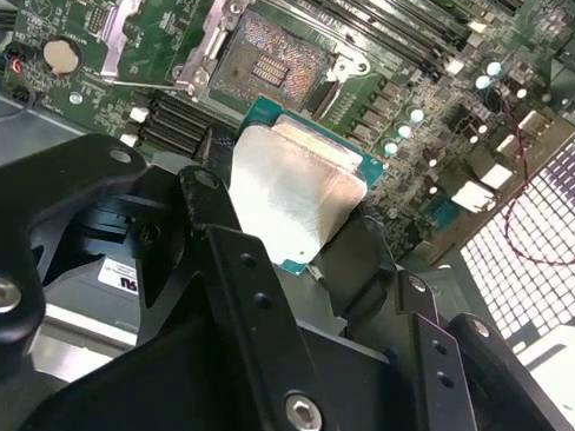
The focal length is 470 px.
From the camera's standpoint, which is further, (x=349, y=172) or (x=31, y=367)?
(x=349, y=172)

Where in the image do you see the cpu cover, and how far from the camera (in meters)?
[118, 20], 0.213 meters

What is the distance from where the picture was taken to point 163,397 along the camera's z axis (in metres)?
0.062

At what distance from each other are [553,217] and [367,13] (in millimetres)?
152

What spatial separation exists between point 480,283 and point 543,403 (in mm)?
206

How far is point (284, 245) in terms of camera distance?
0.155 metres

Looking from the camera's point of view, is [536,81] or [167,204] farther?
[536,81]

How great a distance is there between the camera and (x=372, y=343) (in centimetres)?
10.9

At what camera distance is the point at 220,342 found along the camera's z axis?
0.073 m

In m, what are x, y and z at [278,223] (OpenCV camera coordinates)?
(-0.003, 0.002, 0.149)

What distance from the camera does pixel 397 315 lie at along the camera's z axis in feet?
0.352

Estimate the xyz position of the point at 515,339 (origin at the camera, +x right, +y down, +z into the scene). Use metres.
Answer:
(0.120, 0.066, 0.254)

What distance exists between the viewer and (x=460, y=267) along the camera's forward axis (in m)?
0.314

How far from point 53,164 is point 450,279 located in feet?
0.896

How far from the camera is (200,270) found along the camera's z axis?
8.5cm

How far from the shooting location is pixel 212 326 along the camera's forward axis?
0.077m

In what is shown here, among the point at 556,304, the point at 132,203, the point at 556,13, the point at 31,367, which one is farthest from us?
the point at 556,13

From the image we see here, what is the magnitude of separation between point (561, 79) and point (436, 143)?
7.9 centimetres

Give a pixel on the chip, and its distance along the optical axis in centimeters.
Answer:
[293,196], 14.3 centimeters
